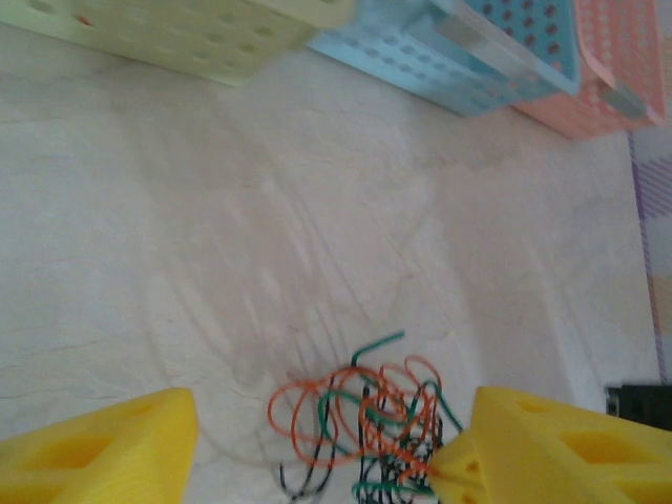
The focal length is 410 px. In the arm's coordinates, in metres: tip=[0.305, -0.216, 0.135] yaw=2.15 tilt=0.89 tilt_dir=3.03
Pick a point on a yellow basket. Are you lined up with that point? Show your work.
Yellow basket: at (221, 41)
Going straight down, the gripper lands at: (171, 373)
Error right in the picture ≈ -0.003 m
Error up in the picture ≈ 0.136 m
Picture right, in the arm's axes = (cos(yaw), sin(yaw)) = (cos(2.15), sin(2.15)) = (-0.547, 0.837)
Picture up, in the arm's axes = (-sin(yaw), cos(yaw)) = (-0.837, -0.547)
Move = error right * picture right + error up * picture up = -0.003 * (-0.547, 0.837) + 0.136 * (-0.837, -0.547) = (-0.112, -0.077) m
Target = tip + move = (0.305, -0.216) + (-0.112, -0.077) = (0.193, -0.293) m
Distance to move = sqrt((-0.112)^2 + (-0.077)^2) = 0.136 m
Lined up (within 0.02 m)? 0.136 >= 0.02, so no
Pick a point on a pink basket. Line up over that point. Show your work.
Pink basket: at (622, 97)
Going straight down, the gripper lands at: (171, 373)
Error right in the picture ≈ 0.314 m
Error up in the picture ≈ 0.202 m
Picture right, in the arm's axes = (cos(yaw), sin(yaw)) = (cos(2.15), sin(2.15)) = (-0.547, 0.837)
Picture up, in the arm's axes = (-sin(yaw), cos(yaw)) = (-0.837, -0.547)
Move = error right * picture right + error up * picture up = 0.314 * (-0.547, 0.837) + 0.202 * (-0.837, -0.547) = (-0.341, 0.152) m
Target = tip + move = (0.305, -0.216) + (-0.341, 0.152) = (-0.036, -0.064) m
Distance to move = sqrt((-0.341)^2 + 0.152^2) = 0.373 m
Lined up before the move (within 0.02 m)? 0.373 >= 0.02, so no
